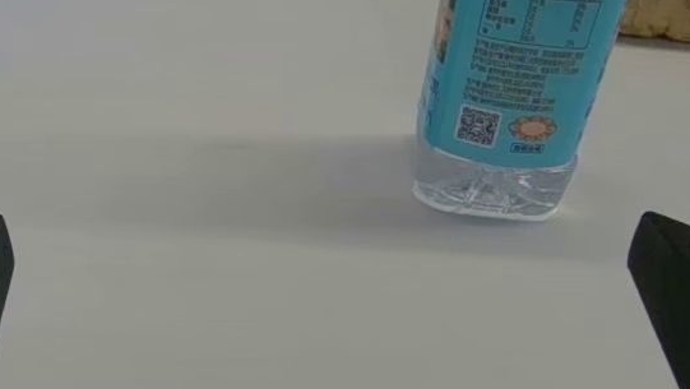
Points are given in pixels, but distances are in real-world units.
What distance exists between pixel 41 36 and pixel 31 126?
8.4 cm

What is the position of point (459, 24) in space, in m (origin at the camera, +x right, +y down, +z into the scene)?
(0.035, -0.053, 0.271)

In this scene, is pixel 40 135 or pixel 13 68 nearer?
pixel 40 135

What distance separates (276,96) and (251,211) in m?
0.084

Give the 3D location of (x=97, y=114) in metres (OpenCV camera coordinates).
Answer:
(-0.103, -0.033, 0.337)

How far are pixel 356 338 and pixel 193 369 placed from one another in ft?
0.166

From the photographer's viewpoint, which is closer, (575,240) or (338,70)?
(575,240)

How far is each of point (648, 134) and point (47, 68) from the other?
0.264 metres

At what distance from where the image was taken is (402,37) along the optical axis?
1.392ft

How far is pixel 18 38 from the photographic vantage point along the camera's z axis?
1.263 feet

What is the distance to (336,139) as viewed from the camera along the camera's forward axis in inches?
13.40

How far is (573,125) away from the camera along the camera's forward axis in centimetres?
28.6

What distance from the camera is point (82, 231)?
275 mm

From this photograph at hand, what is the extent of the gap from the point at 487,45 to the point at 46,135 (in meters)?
0.172

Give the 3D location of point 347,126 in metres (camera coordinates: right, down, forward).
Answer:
(0.000, -0.027, 0.349)

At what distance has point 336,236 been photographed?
0.288 meters

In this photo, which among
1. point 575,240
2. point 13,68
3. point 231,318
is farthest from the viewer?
point 13,68

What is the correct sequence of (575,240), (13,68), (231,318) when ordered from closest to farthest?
1. (231,318)
2. (575,240)
3. (13,68)

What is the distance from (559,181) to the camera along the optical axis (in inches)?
11.90

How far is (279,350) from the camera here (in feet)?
0.788

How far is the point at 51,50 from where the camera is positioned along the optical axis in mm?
379

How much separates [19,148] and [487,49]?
0.582 feet
